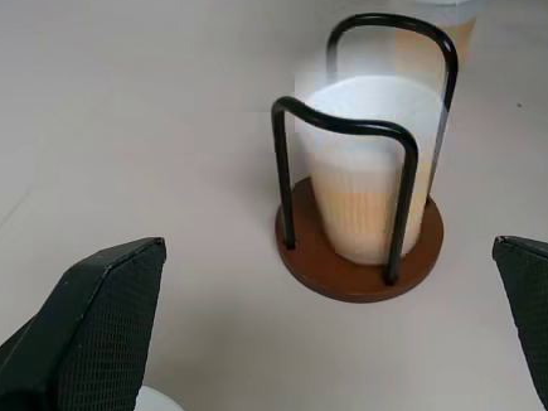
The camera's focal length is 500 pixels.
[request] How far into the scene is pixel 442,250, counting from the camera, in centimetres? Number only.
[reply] 29.8
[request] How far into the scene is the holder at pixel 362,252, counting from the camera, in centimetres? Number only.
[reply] 28.2
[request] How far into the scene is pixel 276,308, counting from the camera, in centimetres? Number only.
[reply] 28.3
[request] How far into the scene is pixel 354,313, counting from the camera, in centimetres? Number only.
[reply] 27.8
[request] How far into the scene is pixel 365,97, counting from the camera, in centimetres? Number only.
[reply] 26.1
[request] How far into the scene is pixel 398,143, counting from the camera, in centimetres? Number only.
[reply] 21.4
